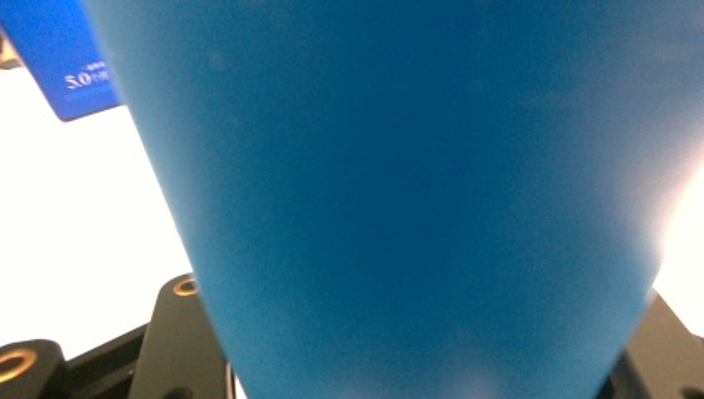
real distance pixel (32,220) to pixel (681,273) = 34.2 centimeters
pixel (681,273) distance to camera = 15.9 centimeters
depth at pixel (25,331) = 15.5 centimeters
